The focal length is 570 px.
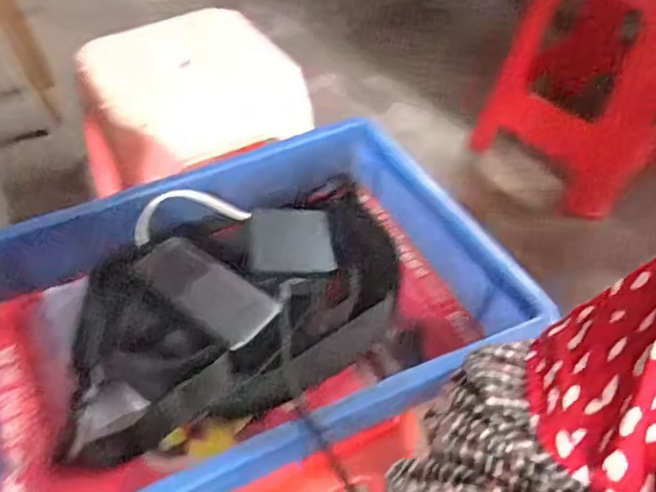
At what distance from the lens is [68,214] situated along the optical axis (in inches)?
19.57

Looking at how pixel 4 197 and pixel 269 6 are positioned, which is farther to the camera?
pixel 269 6

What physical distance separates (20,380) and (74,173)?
3.612ft

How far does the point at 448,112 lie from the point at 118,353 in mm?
1256

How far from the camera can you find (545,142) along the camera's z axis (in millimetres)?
1406

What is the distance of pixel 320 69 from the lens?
74.62 inches

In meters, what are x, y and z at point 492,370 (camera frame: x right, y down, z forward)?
(0.086, 0.066, 0.307)

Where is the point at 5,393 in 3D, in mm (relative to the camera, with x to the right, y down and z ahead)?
(-266, 122, 444)

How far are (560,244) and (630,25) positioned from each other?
457 millimetres

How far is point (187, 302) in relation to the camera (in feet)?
1.530

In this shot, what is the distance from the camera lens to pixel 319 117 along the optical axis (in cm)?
154.6

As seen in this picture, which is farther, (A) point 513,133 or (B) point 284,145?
(A) point 513,133

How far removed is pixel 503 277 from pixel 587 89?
102.5cm

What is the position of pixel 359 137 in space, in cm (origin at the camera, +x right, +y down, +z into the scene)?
(2.9, -10.7, 58.0)

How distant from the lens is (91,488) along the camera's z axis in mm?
401

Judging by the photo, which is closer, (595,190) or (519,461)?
(519,461)

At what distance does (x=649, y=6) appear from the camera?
120.7cm

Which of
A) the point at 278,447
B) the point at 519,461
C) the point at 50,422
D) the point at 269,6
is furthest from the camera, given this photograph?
the point at 269,6

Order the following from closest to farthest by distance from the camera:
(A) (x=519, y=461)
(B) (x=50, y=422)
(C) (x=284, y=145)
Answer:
1. (A) (x=519, y=461)
2. (B) (x=50, y=422)
3. (C) (x=284, y=145)

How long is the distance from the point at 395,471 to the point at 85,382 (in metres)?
0.269

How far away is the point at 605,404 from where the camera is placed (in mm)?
241

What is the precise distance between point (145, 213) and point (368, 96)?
4.164ft

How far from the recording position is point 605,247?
1.299 m
